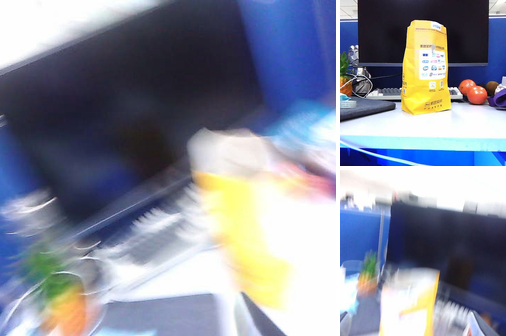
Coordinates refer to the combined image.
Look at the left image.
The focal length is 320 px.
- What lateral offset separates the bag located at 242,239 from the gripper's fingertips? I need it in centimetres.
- 16.0cm right.
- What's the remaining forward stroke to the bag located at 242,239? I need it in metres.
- 0.316m.
